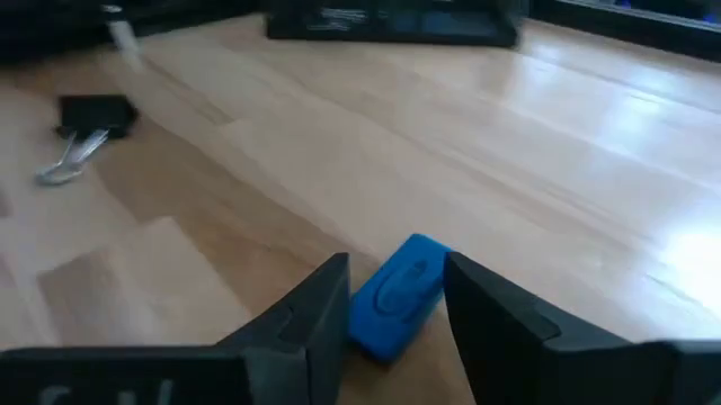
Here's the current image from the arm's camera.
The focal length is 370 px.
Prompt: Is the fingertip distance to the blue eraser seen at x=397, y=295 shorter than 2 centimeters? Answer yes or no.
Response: yes

